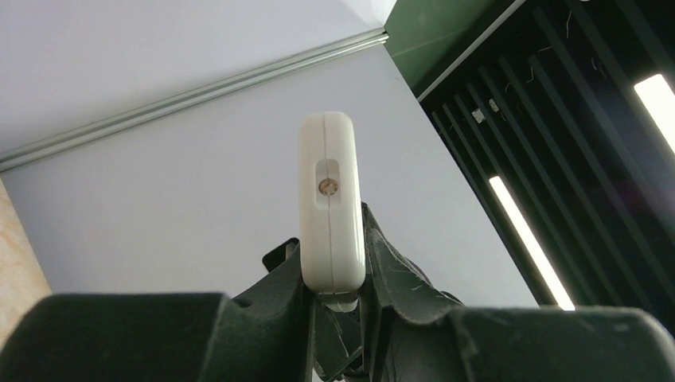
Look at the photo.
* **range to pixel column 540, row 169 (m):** 2.02
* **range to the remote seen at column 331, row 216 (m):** 0.09
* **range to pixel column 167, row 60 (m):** 0.67
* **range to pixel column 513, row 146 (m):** 2.18
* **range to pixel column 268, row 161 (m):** 0.83
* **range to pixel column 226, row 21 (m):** 0.65
